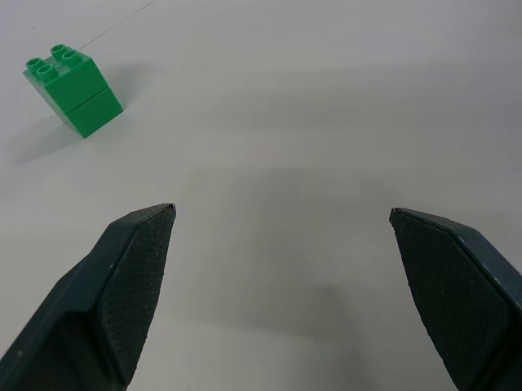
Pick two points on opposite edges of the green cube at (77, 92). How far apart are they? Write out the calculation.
Physical size ≈ 5.5 cm
Opposite edges: (50, 56), (102, 125)
Apparent size = √((102 − 50)² + (125 − 56)²) = 86 px
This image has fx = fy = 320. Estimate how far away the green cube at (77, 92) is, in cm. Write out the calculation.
Distance from the camera = focal length × physical size / apparent size = 320 × 5.5 / 86 = 20.5 cm
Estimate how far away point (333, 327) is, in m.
0.107
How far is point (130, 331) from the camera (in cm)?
6.8
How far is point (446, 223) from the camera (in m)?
0.079
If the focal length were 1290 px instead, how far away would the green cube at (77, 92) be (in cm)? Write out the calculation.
Distance from the camera = focal length × physical size / apparent size = 1290 × 5.5 / 86 = 82.5 cm
